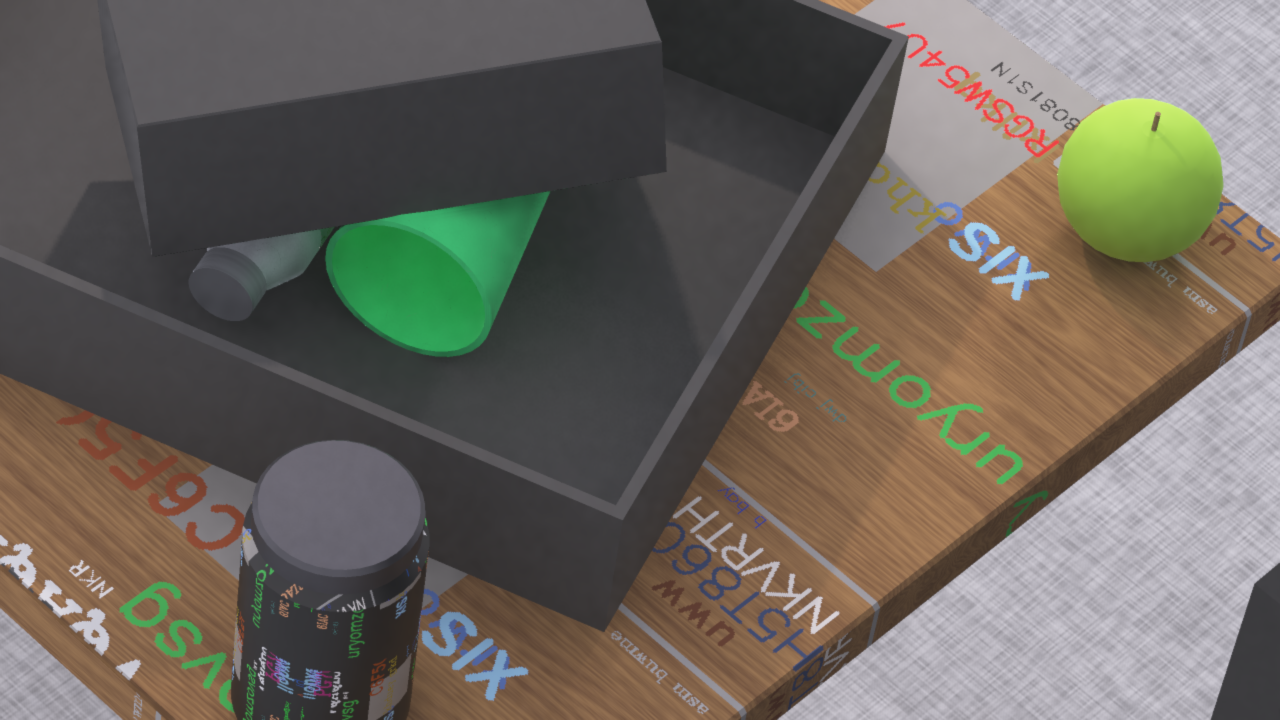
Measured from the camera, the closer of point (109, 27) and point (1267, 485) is point (109, 27).
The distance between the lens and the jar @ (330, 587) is 2.0 meters.
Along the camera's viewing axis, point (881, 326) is 2.3 meters out.
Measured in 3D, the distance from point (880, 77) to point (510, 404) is 0.2 meters.
